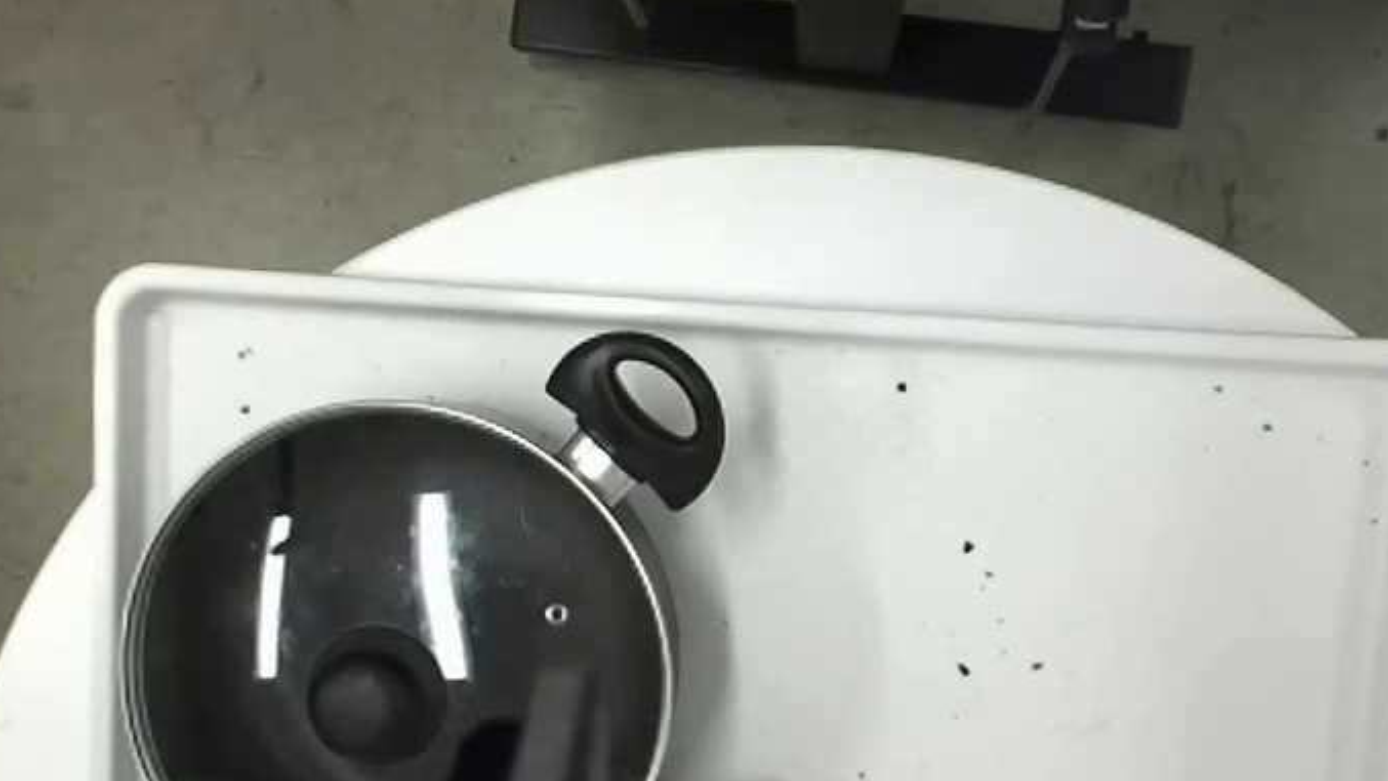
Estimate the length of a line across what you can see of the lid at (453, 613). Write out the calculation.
True size ~ 23.8 cm
Endpoints: (139, 748), (627, 539)
Size in the image = sqrt((627 - 139)**2 + (748 - 539)**2) = 531 px
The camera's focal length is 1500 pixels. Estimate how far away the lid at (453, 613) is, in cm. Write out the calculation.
Distance from the camera = focal length * true size / size in the image = 1500 * 23.8 / 531 = 67.2 cm
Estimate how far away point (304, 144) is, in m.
1.527
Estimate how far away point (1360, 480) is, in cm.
70.8
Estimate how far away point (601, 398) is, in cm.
62.8
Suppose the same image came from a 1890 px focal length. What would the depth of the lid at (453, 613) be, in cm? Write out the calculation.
Distance from the camera = focal length * true size / size in the image = 1890 * 23.8 / 531 = 84.7 cm
